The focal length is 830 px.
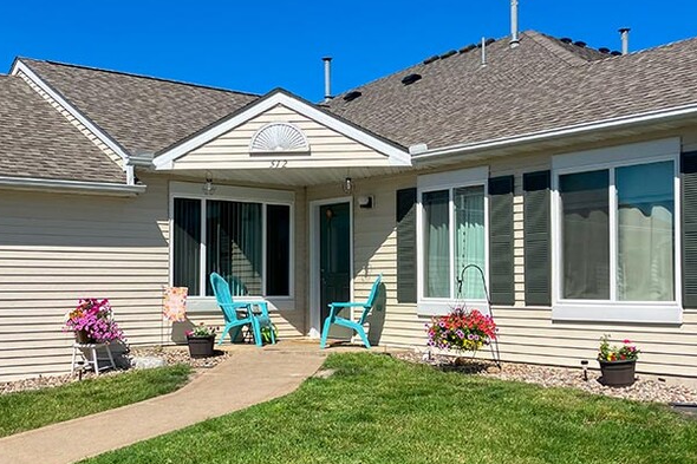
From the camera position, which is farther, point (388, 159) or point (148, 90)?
point (148, 90)

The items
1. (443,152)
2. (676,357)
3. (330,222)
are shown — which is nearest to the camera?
(676,357)

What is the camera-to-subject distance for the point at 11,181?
10.0 metres

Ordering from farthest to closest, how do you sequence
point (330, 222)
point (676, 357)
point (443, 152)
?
point (330, 222) > point (443, 152) > point (676, 357)

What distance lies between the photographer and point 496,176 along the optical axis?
34.0 ft

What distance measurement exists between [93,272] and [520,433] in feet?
21.8

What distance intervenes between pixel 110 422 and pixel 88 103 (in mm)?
7054

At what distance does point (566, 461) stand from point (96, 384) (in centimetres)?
541

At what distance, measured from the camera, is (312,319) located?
13.1 meters

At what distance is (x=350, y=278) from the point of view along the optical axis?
12.5 m

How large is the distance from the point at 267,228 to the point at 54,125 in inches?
140

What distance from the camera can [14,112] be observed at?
12307 mm

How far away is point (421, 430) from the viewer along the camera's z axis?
6.52 meters

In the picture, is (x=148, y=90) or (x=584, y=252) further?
(x=148, y=90)

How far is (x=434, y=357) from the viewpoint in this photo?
419 inches

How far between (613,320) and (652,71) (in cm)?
323

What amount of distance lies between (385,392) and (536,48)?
8.49m

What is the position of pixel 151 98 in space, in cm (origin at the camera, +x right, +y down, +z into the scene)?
(-342, -232, 1433)

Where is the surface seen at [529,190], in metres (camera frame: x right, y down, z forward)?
(2.12, -0.48, 9.95)

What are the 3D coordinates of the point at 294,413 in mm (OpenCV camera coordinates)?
(-464, 1566, 7153)

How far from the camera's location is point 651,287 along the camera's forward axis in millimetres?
8911

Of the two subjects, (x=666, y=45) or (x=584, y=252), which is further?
(x=666, y=45)

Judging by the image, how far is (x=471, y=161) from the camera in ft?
34.9
